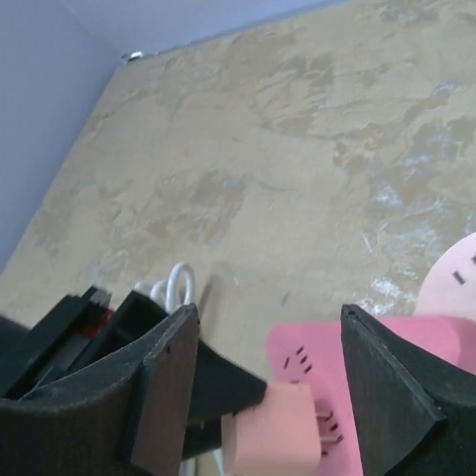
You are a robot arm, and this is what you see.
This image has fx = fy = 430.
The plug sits 0.084 m from the gripper's fingertips.
